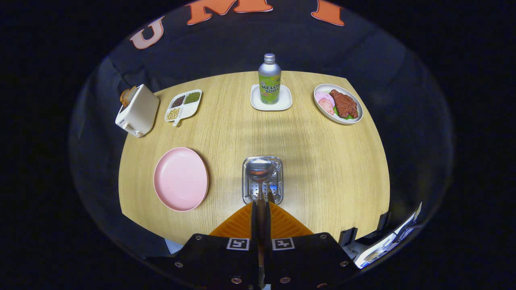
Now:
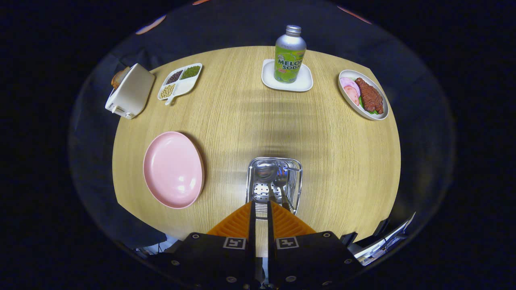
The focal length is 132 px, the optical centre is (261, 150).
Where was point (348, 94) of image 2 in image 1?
[323, 106]
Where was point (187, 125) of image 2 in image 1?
[193, 143]
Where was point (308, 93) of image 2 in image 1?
[289, 110]
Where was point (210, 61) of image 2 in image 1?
[207, 87]
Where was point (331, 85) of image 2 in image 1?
[308, 101]
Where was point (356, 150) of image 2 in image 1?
[336, 152]
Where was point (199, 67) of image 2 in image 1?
[199, 93]
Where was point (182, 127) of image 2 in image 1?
[188, 145]
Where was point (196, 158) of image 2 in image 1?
[202, 168]
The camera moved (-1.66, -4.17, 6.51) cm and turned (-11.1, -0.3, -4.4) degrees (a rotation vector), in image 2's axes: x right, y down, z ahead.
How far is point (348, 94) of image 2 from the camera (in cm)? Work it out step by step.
In image 1: (323, 106)
Lens distortion: too large to triangulate
Depth: about 26.6 cm
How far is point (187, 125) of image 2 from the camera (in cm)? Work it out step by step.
In image 1: (193, 143)
Lens distortion: too large to triangulate
Depth: about 29.5 cm
